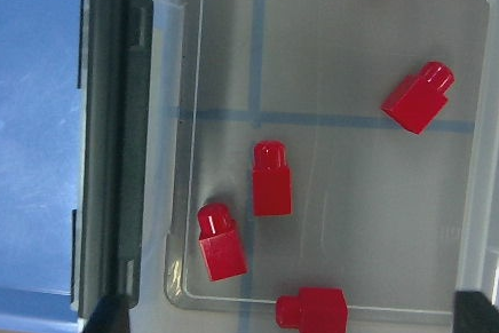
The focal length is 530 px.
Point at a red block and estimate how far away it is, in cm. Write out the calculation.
Location: (418, 98)
Edges: (398, 122), (445, 66)
Span in the image = √((445 - 398)² + (122 - 66)²) = 73 px
True span ≈ 5.8 cm
Depth = focal length · true span / span in the image = 530 · 5.8 / 73 = 42.1 cm
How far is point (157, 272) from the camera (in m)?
0.45
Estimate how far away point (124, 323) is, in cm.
14.0
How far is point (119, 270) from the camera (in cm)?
28.4
